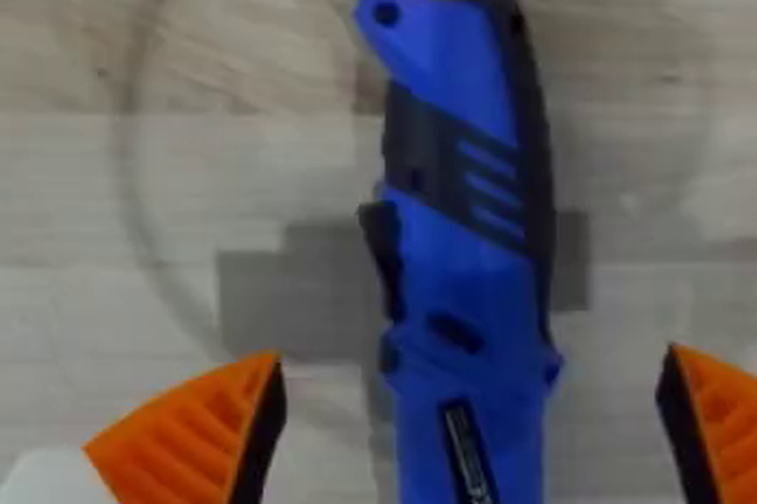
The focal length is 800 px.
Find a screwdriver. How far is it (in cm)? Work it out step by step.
Location: (468, 222)
Edges: (386, 314), (549, 309)
Size in the image = sqrt((549 - 386)**2 + (314 - 309)**2) = 163 px
True size ~ 4.7 cm
Depth = focal length * true size / size in the image = 800 * 4.7 / 163 = 23.1 cm
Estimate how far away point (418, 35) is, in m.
0.196
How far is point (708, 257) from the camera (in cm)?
26.1
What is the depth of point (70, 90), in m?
0.227
